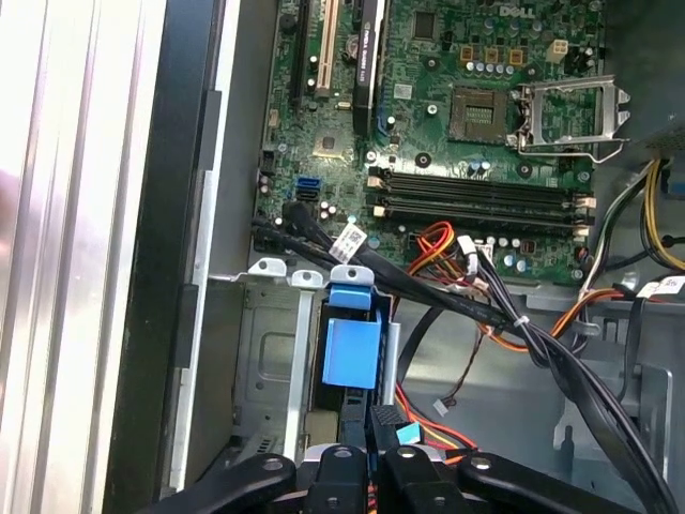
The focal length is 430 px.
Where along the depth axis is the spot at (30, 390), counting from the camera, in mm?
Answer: About 332 mm from the camera.
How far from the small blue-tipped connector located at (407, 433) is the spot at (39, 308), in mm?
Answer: About 327 mm apart.
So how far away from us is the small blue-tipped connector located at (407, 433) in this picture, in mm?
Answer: I'd say 142 mm.
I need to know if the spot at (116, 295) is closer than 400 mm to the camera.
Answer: yes
